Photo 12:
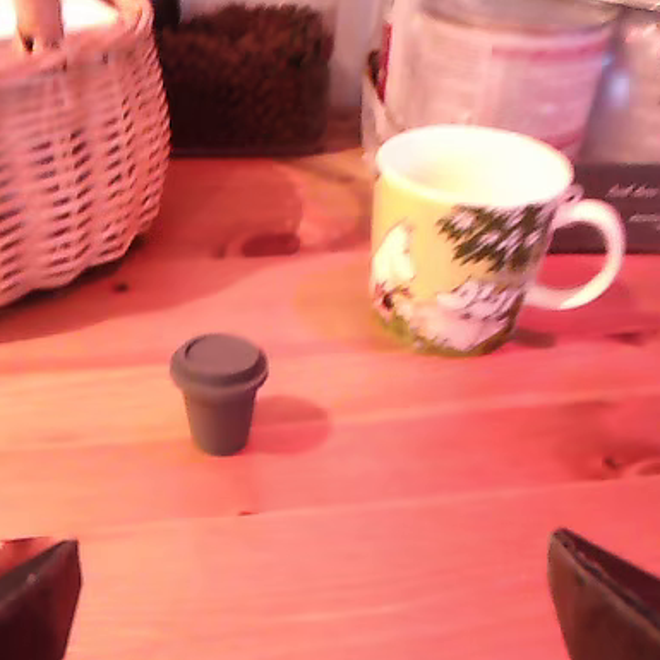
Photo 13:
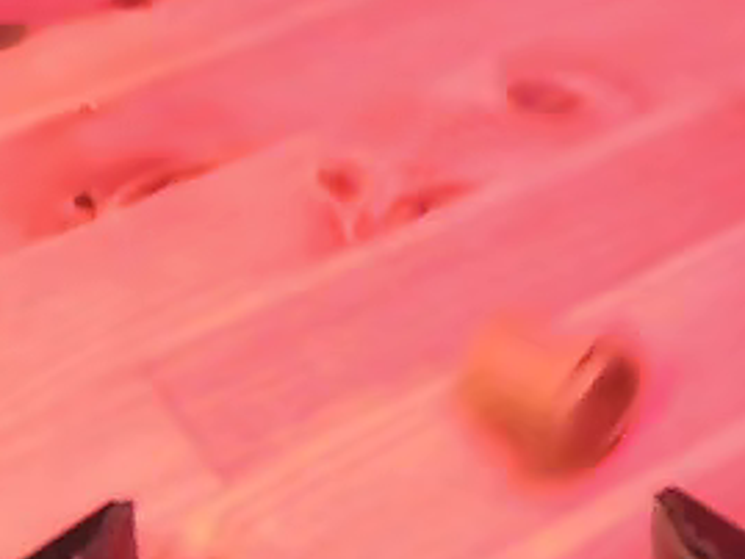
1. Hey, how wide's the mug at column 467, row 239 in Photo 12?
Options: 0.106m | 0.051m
0.106m
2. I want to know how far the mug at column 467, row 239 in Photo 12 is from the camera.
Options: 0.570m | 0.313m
0.313m
